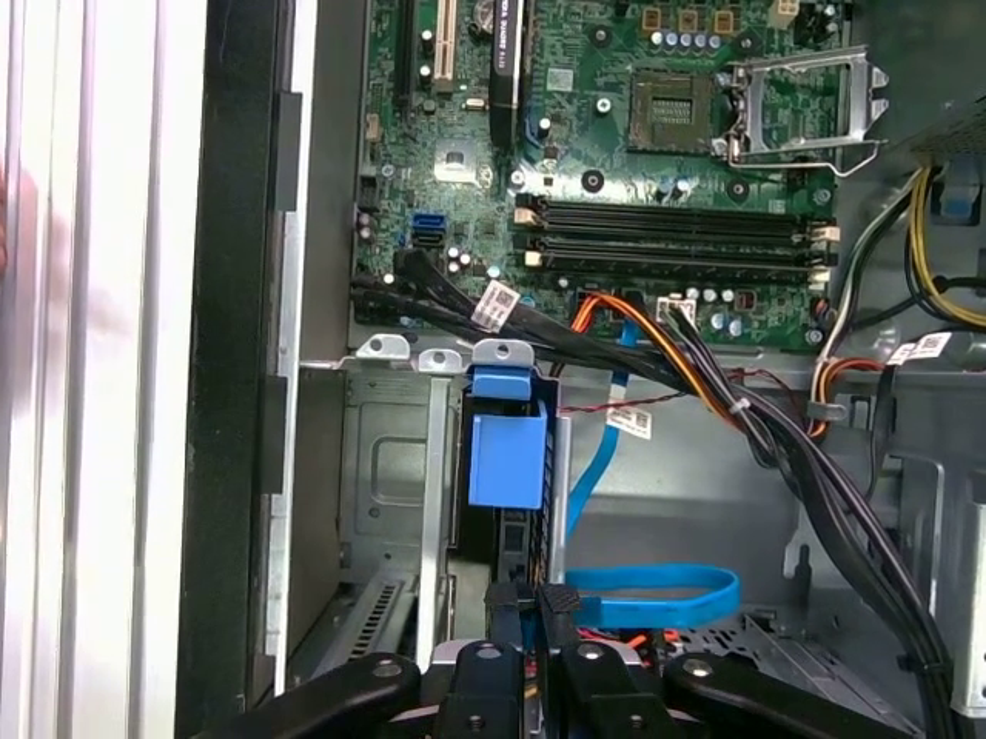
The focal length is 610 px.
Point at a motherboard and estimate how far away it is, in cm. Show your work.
Pixel: (552, 147)
Edges: (361, 149), (835, 177)
Size in pixels = sqrt((835 - 361)**2 + (177 - 149)**2) = 475 px
True size ~ 24.6 cm
Depth = focal length * true size / size in pixels = 610 * 24.6 / 475 = 31.6 cm
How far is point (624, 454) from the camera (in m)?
0.34
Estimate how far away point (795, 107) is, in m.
0.31
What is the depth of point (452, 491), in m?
0.18
